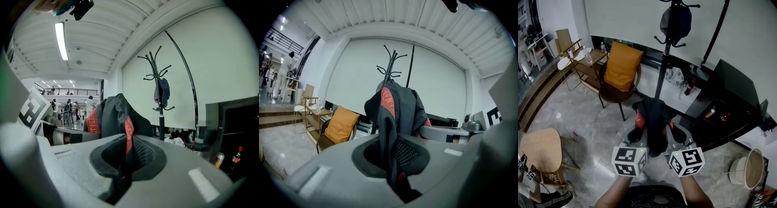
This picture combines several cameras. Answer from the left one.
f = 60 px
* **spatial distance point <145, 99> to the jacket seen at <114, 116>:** 3.8 feet.
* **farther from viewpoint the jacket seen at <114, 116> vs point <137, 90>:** Point <137, 90>.
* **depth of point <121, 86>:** 6.6 feet.
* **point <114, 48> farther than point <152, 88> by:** 1.4 feet.
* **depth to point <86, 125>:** 0.4 feet.
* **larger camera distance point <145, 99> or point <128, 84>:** Point <128, 84>.
